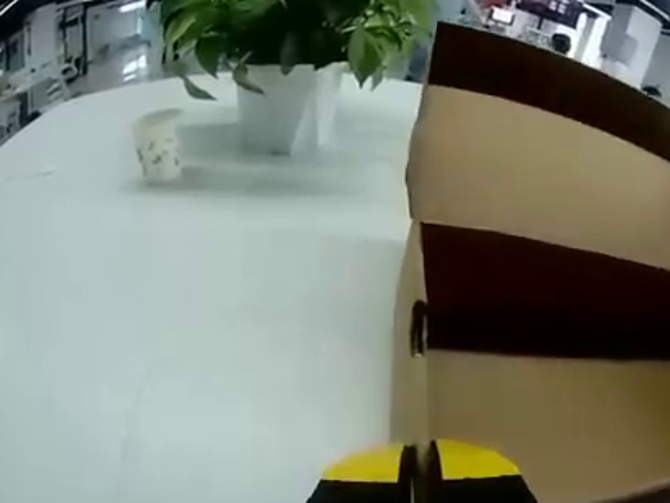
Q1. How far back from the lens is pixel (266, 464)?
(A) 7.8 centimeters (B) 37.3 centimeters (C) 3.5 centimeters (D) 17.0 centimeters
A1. D

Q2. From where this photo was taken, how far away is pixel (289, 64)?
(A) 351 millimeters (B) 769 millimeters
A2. A

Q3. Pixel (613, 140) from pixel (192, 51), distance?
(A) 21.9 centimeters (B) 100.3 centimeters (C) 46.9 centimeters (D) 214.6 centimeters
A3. C

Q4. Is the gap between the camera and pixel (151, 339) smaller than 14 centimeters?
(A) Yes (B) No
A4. B

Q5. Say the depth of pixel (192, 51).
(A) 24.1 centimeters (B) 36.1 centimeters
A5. B

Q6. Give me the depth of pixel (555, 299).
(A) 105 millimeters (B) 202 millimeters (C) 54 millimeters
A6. B

